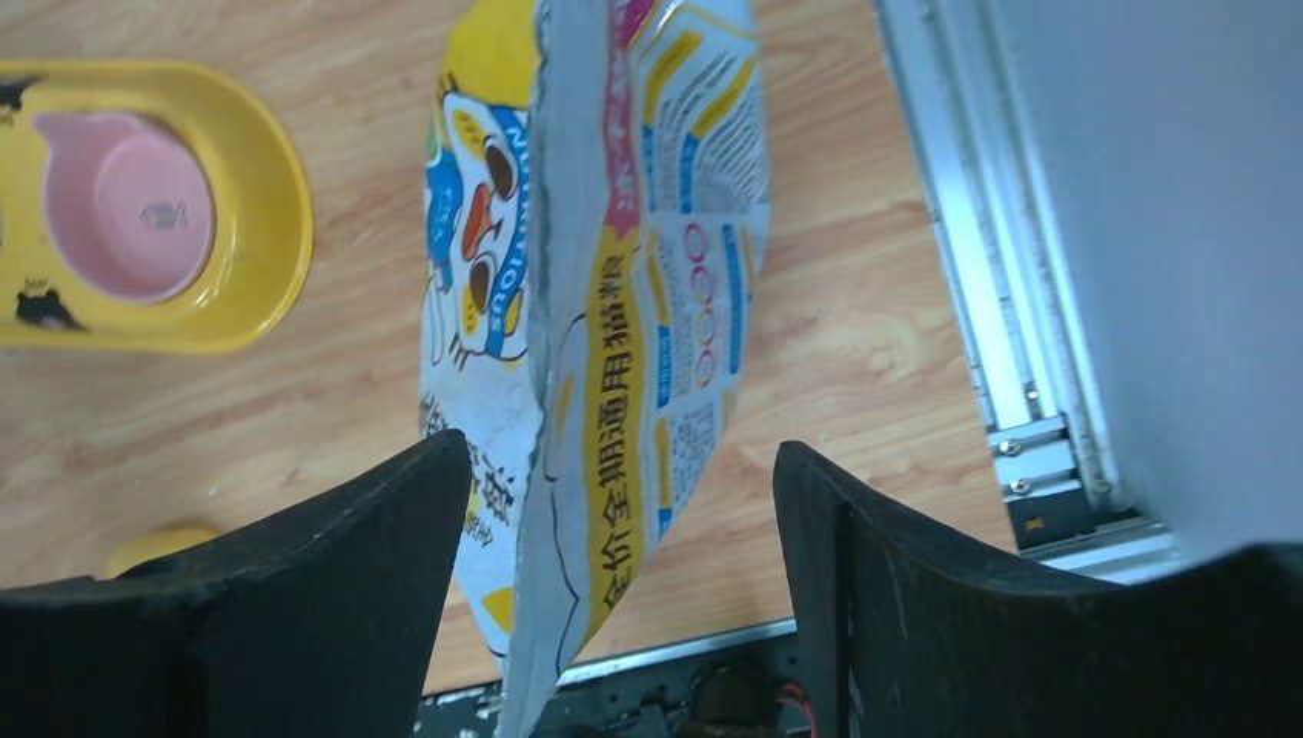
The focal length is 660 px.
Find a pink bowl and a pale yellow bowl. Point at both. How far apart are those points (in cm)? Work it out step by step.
Pink bowl: pixel (128, 199), depth ≈ 47.6 cm
Pale yellow bowl: pixel (232, 303), depth ≈ 47.0 cm
Gap in the image plane ≈ 11.2 cm
Depth gap = 47.6 - 47.0 = 0.6 cm
Total distance = sqrt(gap in the image plane^2 + depth gap^2) = sqrt(11.2^2 + 0.6^2) = 11.2 cm
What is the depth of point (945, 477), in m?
0.447
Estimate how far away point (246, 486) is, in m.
0.528
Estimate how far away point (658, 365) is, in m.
0.260
